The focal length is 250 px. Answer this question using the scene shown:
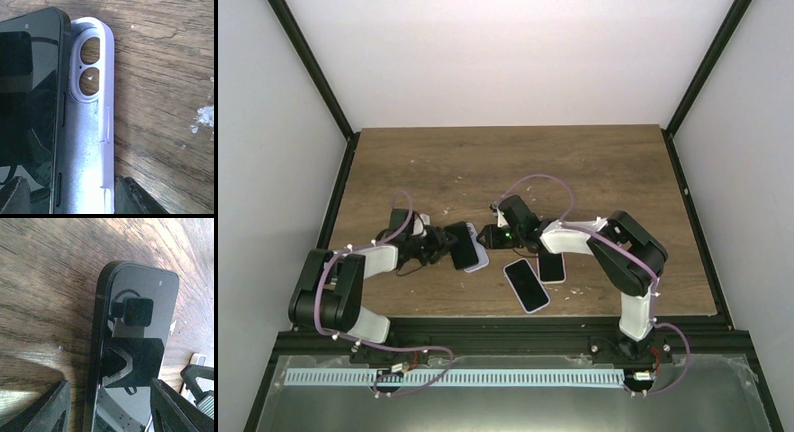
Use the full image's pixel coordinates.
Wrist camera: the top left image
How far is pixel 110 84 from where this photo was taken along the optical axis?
5.19 inches

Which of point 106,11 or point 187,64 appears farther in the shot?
point 106,11

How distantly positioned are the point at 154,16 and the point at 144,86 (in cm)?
3.5

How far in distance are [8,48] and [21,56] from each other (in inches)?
0.55

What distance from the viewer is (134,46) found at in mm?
133

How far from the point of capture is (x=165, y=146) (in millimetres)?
122

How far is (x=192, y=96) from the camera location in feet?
0.387

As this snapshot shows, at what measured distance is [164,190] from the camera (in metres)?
0.121

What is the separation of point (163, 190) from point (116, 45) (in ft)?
0.249

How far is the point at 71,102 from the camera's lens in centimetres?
14.6

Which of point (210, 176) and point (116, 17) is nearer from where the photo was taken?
point (210, 176)

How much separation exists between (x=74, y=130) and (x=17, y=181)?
63mm

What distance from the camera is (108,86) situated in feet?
0.429

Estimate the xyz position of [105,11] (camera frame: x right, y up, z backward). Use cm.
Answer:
(-0.1, 5.4, -14.3)

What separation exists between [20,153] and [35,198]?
0.026 metres

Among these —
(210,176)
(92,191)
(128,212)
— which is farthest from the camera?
(92,191)

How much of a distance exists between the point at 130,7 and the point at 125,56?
2.6 centimetres

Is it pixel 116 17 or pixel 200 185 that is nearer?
pixel 200 185

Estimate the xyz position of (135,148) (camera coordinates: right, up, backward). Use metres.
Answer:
(0.013, -0.020, -0.129)

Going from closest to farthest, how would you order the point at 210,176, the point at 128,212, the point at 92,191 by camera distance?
the point at 128,212 → the point at 210,176 → the point at 92,191

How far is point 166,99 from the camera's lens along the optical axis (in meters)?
0.123

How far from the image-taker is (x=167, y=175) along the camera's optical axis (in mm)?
121

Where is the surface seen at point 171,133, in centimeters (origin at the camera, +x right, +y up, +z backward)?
(2.9, -1.2, -12.1)
